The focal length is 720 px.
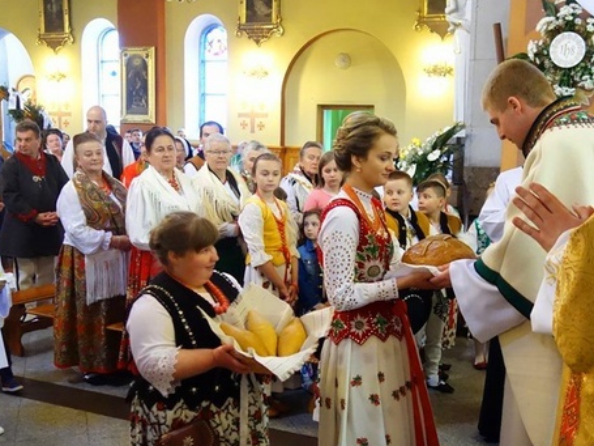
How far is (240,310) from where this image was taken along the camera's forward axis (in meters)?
2.39

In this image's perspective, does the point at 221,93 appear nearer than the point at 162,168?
No

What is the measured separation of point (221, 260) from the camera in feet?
17.3

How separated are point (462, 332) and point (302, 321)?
4749 millimetres

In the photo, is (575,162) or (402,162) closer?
(575,162)

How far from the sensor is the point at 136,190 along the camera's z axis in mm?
4899

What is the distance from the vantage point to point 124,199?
17.7 feet

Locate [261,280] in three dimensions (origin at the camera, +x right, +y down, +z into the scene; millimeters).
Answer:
(-232, 382, 4772)

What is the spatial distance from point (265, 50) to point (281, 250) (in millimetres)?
11736

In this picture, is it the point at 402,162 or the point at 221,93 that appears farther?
the point at 221,93

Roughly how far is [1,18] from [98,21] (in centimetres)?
318

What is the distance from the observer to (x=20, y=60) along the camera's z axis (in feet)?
73.3

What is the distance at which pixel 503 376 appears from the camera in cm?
407

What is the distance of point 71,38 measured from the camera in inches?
700

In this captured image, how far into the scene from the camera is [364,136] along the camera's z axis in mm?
2575

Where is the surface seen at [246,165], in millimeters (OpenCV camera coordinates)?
(-436, -493, 6291)

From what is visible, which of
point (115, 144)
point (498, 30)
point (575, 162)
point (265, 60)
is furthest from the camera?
point (265, 60)

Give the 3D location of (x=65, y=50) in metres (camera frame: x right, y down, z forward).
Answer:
(-5.59, -4.16, 18.01)

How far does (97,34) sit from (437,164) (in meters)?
13.1

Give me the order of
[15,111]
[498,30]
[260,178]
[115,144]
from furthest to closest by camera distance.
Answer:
[15,111], [115,144], [498,30], [260,178]

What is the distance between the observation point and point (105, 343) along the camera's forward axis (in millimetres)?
5166

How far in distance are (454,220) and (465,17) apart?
7.44 ft

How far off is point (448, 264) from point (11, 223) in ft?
15.1
